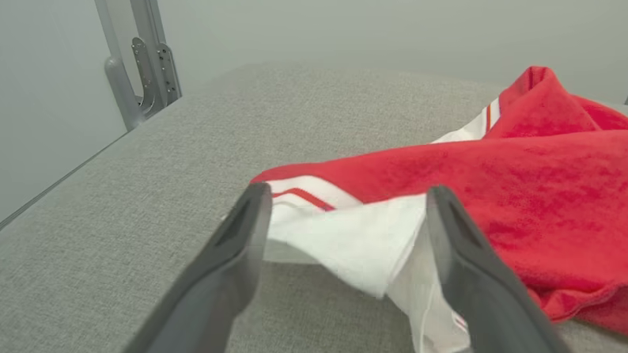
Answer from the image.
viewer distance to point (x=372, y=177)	18.8 cm
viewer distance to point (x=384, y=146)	31.0 cm
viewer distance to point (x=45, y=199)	30.2 cm
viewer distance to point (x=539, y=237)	19.7 cm
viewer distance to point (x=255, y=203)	9.6 cm
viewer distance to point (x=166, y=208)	26.8 cm
